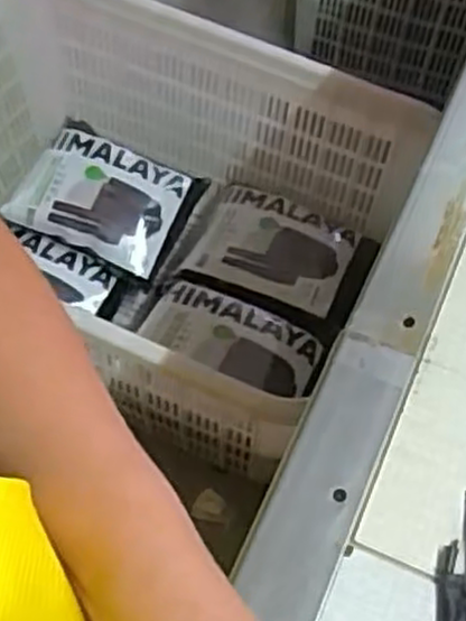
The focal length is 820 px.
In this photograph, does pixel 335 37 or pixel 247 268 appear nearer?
pixel 247 268

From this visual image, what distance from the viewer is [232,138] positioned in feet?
4.668

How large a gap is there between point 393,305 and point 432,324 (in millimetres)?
29

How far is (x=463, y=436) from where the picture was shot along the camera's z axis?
0.488m

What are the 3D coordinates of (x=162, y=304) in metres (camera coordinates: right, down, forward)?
(-0.109, -0.010, 1.292)

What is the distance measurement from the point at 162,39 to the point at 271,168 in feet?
0.918

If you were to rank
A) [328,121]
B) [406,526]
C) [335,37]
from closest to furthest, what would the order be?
1. [406,526]
2. [328,121]
3. [335,37]

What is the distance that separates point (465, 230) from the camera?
57.0 cm

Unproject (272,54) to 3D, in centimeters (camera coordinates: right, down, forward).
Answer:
(6.2, -39.6, 126.1)

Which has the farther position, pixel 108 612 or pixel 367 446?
pixel 367 446

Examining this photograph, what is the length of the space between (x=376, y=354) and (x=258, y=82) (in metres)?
0.887

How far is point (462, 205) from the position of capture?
58.3 centimetres

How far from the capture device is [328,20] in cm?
170.4

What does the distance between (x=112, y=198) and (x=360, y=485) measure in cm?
98.6

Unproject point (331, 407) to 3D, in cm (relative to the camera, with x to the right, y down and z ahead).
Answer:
(6.0, 5.9, 49.9)

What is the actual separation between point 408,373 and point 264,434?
0.466 m

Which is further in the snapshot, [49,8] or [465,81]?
[49,8]

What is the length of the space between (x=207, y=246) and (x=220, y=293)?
4.28 inches

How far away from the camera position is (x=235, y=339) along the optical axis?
126.5 cm

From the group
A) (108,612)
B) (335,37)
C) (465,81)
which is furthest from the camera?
(335,37)

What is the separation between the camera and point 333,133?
1313mm

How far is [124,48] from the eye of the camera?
53.24 inches

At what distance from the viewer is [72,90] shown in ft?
4.744
